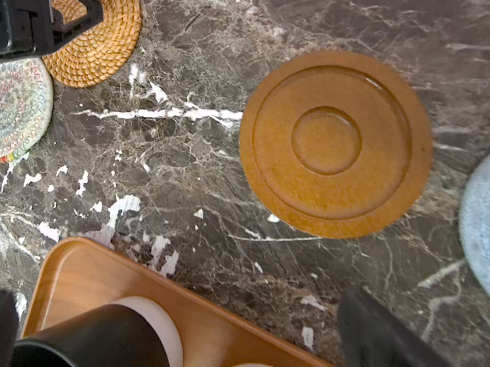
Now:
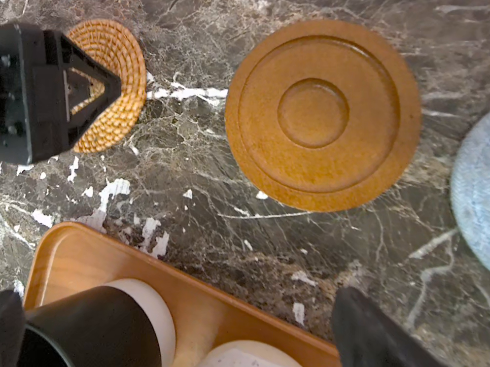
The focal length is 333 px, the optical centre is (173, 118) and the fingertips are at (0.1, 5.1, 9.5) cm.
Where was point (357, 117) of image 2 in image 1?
[369, 146]
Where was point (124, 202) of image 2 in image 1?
[133, 219]
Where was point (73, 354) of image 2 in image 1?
out of view
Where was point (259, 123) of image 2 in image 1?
[273, 147]
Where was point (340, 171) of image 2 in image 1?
[352, 199]
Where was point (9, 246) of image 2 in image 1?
[13, 258]
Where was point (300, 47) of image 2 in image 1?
[315, 75]
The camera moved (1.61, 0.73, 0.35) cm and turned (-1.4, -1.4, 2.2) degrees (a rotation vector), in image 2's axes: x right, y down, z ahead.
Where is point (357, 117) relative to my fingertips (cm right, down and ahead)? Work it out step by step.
Match in image 1: (369, 146)
Lens distortion: small
Corrected for the turn = (369, 146) rotated by (1.4, 1.4, -2.2) degrees = (381, 130)
Disparity in x = 381 - 357 = 24 px
Pixels from centre = 381 - 173 = 208 px
Depth = (focal length · move right - pixels from centre · move ahead) / disparity = (333 · 1.61 - 208 · 0.35) / 24 = (536.13 - 72.8) / 24 = 463.33 / 24 = 19.3 cm
Right of the camera = (x - centre x) · depth / focal length = (357 - 173) · 19.3 / 333 = 10.7 cm
Down from the camera = (y - centre y) · depth / focal length = (117 - 118) · 19.3 / 333 = -0.1 cm
From the fingertips = (right, down, depth) - fingertips = (10.7, -0.1, 19.3) - (0.1, 5.1, 9.5) = (10.6, -5.2, 9.8) cm
Between the fingers? no
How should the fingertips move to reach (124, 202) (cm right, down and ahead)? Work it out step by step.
Match in image 1: (133, 219)
Lens distortion: small
Corrected for the turn = (133, 219) rotated by (1.4, 1.4, -2.2) degrees = (145, 211)
Disparity in x = 145 - 124 = 21 px
Pixels from centre = 145 - 173 = -28 px
Depth = (focal length · move right - pixels from centre · move ahead) / disparity = (333 · 1.61 - (-28) · 0.35) / 21 = (536.13 - (-9.8)) / 21 = 545.93 / 21 = 26.0 cm
Right of the camera ≈ -3.9 cm
Down from the camera ≈ 6.1 cm
From the fingertips = (right, down, depth) - fingertips = (-3.9, 6.1, 26.0) - (0.1, 5.1, 9.5) = (-4.0, 1.0, 16.5) cm
Between the fingers? no
